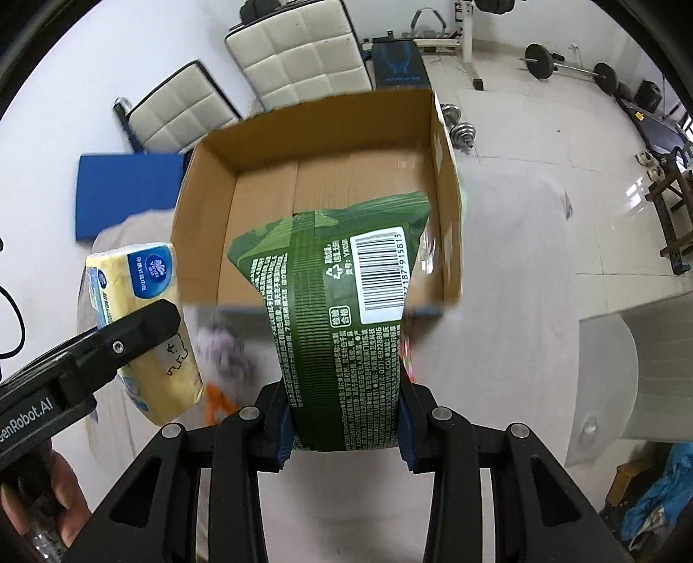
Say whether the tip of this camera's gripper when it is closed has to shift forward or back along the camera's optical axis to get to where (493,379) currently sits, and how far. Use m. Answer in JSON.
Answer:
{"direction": "forward", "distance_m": 0.076}

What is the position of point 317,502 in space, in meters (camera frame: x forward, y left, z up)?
(0.216, 0.031, -0.220)

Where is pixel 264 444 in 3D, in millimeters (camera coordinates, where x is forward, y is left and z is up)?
(66, 24, -44)

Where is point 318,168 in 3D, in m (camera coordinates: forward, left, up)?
(0.296, 0.034, 0.151)

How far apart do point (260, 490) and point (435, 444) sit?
10.75 inches

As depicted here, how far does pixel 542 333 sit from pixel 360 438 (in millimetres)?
213

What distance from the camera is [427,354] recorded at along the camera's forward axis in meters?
0.23

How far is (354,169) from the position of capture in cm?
28.2

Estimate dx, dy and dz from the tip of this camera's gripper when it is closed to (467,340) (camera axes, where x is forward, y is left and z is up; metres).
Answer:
(0.090, -0.108, -0.006)

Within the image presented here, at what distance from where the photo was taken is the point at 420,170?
0.855 feet

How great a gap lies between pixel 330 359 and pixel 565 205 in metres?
0.32

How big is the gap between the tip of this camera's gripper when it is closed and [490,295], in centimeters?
16.5

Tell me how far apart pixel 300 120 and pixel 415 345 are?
0.27m

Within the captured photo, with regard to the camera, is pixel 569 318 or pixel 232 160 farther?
pixel 232 160

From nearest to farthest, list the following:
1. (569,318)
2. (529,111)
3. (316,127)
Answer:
1. (569,318)
2. (316,127)
3. (529,111)

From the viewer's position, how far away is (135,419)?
11.49 inches

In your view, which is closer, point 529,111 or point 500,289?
point 500,289

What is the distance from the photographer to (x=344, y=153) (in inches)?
11.53

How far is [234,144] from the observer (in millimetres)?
280

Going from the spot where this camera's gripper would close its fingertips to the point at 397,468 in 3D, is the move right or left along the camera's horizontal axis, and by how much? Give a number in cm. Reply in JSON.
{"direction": "right", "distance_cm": 4.7}

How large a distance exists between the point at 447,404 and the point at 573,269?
19.3 cm

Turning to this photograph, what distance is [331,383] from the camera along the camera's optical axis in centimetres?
8.3

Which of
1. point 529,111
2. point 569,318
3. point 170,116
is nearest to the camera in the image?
point 569,318

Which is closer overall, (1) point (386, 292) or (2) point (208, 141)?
(1) point (386, 292)

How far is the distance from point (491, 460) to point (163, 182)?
39.83 inches

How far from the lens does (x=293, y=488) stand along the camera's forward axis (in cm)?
22.4

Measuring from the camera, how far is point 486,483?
18.3 cm
